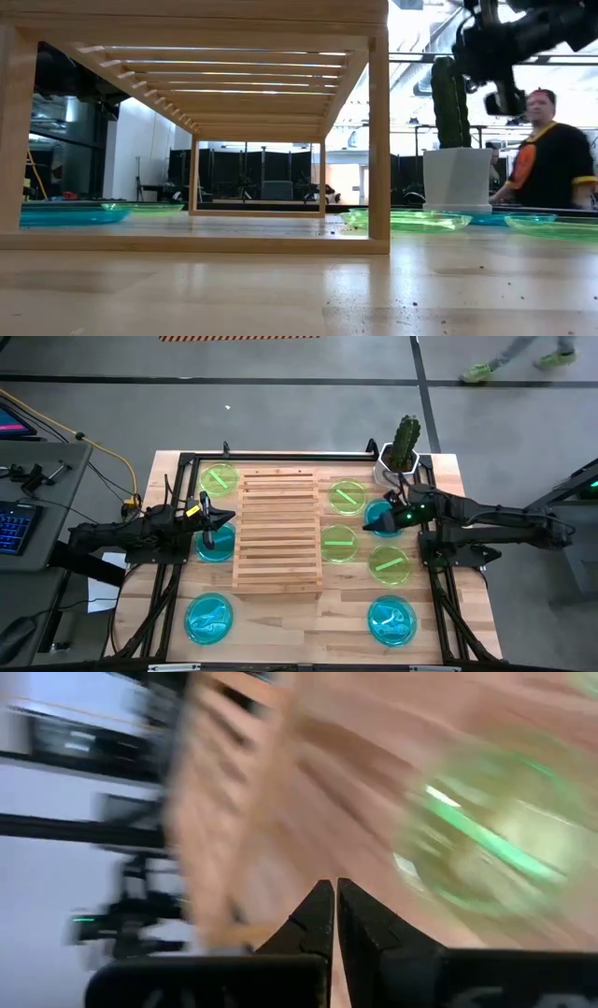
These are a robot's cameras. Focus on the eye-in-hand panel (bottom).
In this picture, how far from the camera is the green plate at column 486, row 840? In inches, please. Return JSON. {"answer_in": 9.6}
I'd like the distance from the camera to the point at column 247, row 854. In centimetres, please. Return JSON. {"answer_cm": 24.7}
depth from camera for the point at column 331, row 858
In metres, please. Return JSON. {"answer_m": 0.406}
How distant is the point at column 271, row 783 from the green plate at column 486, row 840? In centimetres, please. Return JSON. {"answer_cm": 17.6}
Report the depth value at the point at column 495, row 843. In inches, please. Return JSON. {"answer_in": 9.4}
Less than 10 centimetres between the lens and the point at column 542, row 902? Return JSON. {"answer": false}
